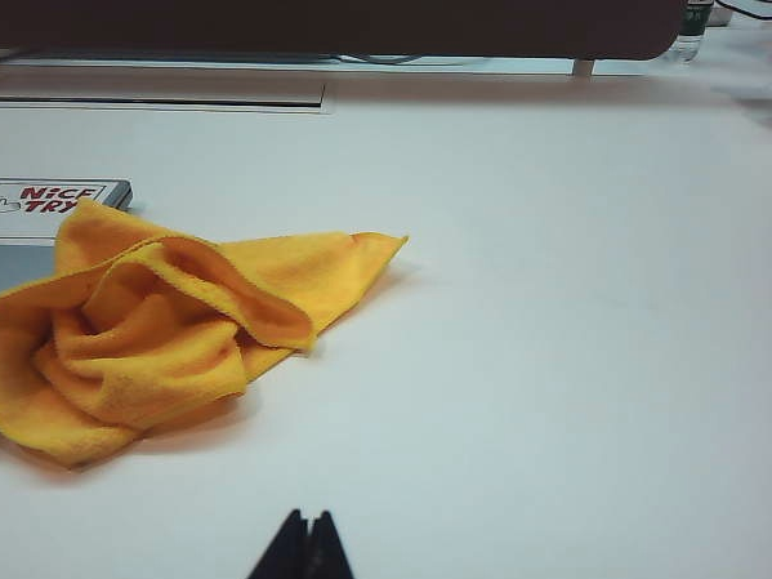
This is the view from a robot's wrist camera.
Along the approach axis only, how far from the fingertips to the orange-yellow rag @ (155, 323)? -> 17.3 cm
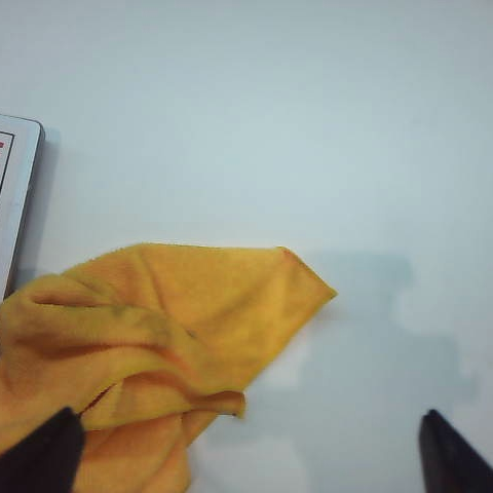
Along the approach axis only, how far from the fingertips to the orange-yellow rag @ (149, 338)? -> 13.0 cm
